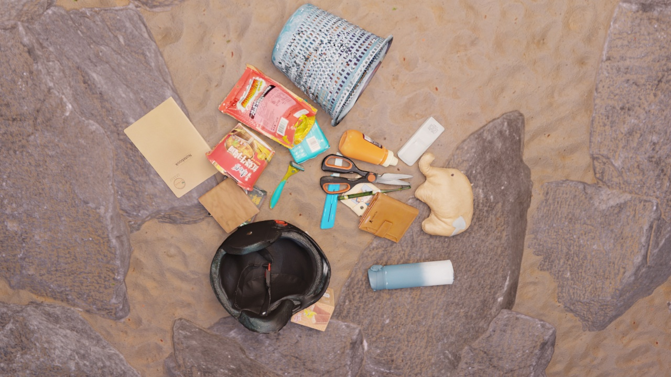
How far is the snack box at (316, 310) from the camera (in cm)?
126.5
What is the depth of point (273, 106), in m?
1.048
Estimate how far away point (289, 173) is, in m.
1.180
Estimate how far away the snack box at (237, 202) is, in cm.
119.9
